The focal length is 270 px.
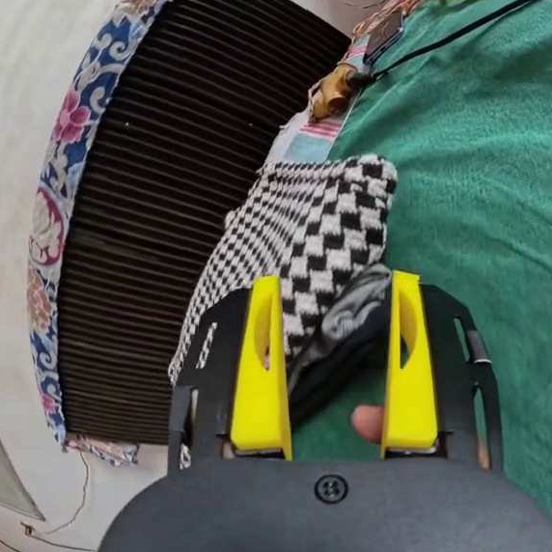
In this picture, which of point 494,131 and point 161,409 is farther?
point 161,409

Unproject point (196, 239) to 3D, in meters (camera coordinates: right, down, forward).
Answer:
(-0.220, -0.098, 0.742)

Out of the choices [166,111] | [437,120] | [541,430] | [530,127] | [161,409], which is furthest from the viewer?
[161,409]

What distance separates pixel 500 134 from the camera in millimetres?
186

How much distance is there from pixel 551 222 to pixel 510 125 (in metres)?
0.12

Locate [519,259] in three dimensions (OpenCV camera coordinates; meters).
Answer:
(0.188, -0.015, 0.155)

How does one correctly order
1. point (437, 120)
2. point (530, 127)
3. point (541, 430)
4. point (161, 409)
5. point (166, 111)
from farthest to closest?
point (161, 409)
point (166, 111)
point (437, 120)
point (530, 127)
point (541, 430)

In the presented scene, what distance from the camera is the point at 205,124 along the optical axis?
63.3 cm

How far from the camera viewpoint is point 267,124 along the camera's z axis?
672mm

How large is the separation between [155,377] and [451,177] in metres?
0.97

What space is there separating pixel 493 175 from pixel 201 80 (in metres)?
0.69

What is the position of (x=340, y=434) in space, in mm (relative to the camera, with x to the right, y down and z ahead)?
(66, 184, 278)

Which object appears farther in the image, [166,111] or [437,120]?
[166,111]

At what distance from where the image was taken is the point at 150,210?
0.68 m

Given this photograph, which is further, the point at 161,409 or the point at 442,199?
the point at 161,409

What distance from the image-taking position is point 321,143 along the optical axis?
51.1 cm

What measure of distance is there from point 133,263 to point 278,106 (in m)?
0.57

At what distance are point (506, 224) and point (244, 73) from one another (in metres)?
0.70

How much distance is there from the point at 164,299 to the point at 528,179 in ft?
2.74

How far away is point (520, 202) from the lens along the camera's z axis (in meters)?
0.16

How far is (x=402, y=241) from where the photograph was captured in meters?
0.28

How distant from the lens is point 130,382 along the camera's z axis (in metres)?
0.85

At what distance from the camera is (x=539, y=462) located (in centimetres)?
9.8
